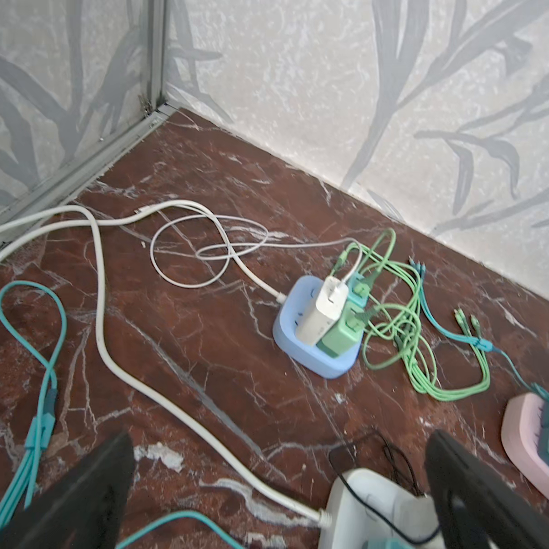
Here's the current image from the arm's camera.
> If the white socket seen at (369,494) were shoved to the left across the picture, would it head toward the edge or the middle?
the middle
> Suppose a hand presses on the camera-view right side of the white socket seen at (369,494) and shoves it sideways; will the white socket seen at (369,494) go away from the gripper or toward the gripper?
toward the gripper
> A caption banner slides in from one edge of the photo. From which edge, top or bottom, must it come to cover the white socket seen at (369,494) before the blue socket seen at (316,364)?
bottom
